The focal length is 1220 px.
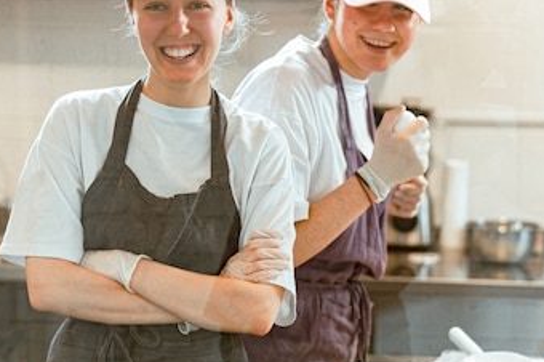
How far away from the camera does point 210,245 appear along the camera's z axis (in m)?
1.80

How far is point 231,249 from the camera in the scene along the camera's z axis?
180 cm

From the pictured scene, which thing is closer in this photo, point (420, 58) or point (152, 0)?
point (152, 0)

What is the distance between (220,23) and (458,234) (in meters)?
0.96

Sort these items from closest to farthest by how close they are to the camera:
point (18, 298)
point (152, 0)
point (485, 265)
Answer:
point (152, 0) < point (18, 298) < point (485, 265)

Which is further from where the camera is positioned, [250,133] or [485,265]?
[485,265]

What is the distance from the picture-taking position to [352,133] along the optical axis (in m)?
1.89

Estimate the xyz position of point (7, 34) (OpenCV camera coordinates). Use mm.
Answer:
(-445, -246, 2108)

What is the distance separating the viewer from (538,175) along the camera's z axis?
2.50 metres

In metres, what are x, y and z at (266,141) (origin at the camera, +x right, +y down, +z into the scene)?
(-0.01, -0.06, 1.82)

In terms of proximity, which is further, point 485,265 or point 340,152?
point 485,265

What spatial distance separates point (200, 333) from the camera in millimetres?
1816

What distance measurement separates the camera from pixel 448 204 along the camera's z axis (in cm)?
251

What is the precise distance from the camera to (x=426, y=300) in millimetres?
2404

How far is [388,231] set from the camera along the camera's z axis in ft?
7.71

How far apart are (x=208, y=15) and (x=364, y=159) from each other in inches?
13.1

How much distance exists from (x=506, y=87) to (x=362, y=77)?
1.97ft

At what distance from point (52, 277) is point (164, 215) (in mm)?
188

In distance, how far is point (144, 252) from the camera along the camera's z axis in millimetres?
1807

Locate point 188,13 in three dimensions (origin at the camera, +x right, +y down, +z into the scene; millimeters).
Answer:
(-119, -238, 1767)

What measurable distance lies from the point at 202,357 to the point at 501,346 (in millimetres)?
732

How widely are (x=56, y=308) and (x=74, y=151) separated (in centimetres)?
24

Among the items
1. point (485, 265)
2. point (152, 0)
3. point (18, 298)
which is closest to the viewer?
point (152, 0)
